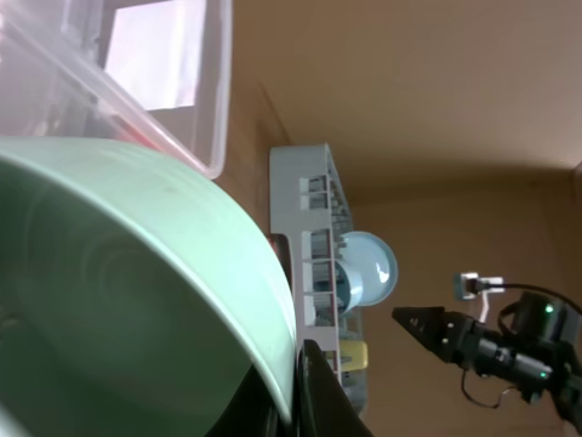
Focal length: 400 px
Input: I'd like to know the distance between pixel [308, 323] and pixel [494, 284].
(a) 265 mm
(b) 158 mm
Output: (a)
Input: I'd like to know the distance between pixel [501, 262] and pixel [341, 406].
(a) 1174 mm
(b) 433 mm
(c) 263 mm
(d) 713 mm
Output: (a)
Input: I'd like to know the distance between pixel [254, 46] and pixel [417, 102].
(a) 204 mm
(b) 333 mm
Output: (b)
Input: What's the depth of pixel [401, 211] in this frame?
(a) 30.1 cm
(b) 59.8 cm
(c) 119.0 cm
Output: (c)
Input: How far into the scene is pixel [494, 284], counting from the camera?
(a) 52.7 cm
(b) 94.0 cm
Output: (a)
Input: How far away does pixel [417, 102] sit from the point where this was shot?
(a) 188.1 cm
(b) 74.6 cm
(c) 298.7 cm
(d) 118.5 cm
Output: (b)
